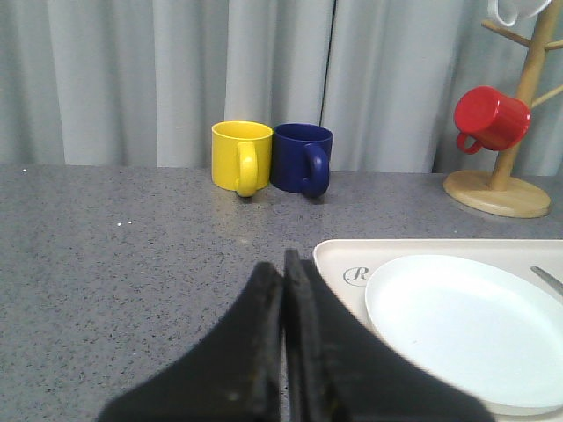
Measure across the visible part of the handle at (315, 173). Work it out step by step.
Physical size ≈ 7.2 cm
Edge pixels: (314, 197), (318, 145)
Apparent size = √((318 - 314)² + (197 - 145)²) = 52 px
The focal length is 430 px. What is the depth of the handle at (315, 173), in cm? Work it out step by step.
Depth = focal length · physical size / apparent size = 430 · 7.2 / 52 = 59.5 cm
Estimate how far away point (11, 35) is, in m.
0.61
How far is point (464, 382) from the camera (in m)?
0.33
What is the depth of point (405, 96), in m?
0.68
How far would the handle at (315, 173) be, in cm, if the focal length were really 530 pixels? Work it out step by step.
Depth = focal length · physical size / apparent size = 530 · 7.2 / 52 = 73.4 cm
